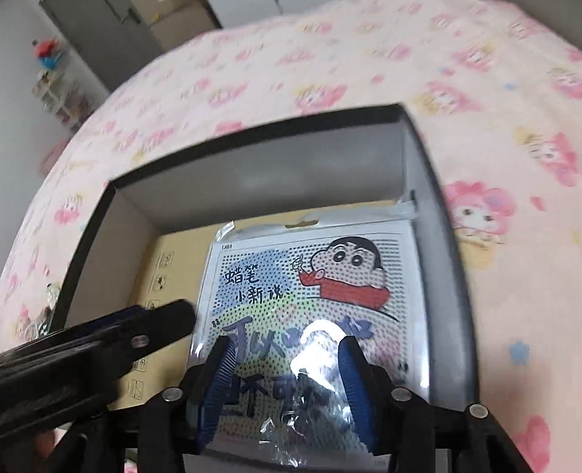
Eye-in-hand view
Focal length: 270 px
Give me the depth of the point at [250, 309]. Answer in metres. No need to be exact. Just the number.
0.19
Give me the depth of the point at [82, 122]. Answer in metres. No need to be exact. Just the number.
1.73
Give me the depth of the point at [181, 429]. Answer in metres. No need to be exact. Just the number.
0.06
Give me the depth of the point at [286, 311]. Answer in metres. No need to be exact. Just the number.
0.18
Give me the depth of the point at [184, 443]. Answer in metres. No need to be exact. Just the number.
0.06
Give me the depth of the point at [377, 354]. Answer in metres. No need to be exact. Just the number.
0.15
